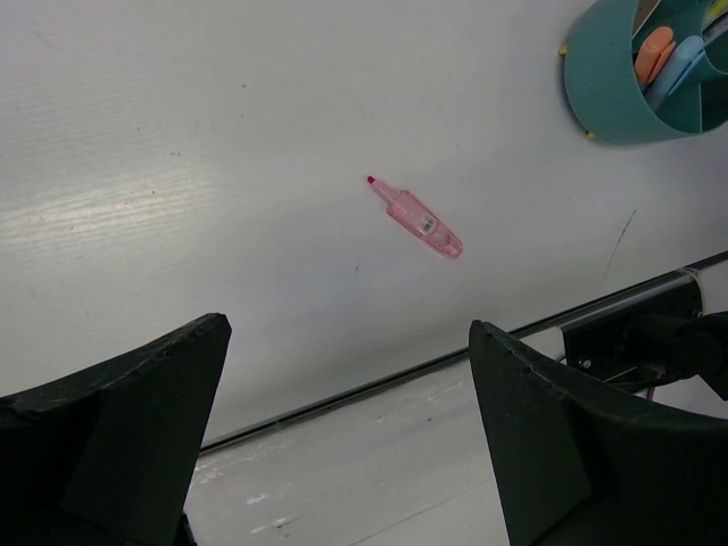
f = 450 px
the orange highlighter at (655, 50) sideways distance from gripper (mm; count right as positive): 226
the pink highlighter at (405, 207) horizontal side vs hand: right
approach-axis distance from fingertips to the orange highlighter at (655, 50) (mm): 266
